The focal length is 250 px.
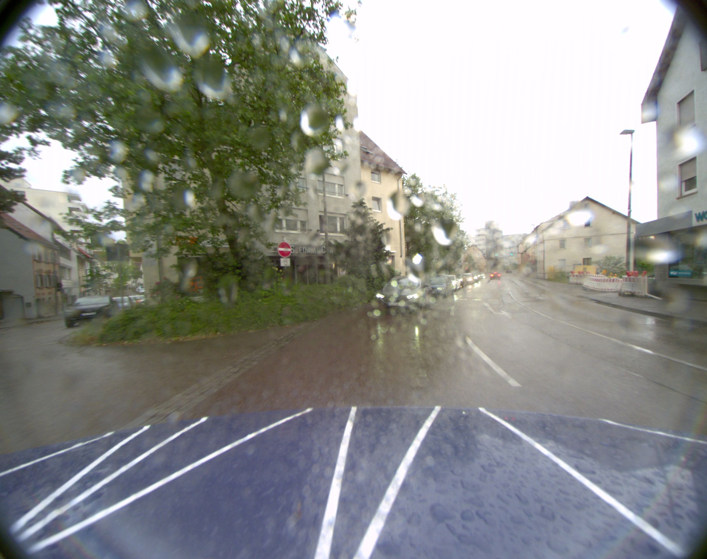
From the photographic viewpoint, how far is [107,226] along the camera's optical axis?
7377 mm

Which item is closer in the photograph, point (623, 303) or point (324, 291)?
point (324, 291)

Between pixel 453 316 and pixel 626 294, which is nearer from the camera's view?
pixel 453 316

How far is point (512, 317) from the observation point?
9314mm

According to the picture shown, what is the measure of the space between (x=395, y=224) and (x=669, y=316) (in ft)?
60.1

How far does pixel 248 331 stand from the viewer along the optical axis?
7578 mm

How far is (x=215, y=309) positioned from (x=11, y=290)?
91.9 ft

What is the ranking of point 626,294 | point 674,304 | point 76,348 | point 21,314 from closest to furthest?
1. point 76,348
2. point 674,304
3. point 626,294
4. point 21,314

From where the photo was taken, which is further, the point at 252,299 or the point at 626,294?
the point at 626,294

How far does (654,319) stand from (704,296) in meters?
4.27

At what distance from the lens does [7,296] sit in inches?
830

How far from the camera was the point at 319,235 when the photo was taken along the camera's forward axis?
16.3 metres

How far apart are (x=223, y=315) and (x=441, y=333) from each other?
6.61 m

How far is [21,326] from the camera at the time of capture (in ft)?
58.3

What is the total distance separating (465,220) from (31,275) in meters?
48.7

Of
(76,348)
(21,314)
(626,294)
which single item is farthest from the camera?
(21,314)

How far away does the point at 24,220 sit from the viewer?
25.9 m

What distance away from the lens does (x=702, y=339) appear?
19.9 feet

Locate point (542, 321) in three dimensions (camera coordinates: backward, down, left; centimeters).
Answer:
(-862, 136, -653)

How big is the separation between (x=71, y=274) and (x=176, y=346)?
153ft

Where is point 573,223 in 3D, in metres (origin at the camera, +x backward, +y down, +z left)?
(-36.31, -8.61, -32.00)

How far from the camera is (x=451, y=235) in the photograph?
1305 inches

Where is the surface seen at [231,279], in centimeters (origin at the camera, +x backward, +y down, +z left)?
(-894, -11, 444)
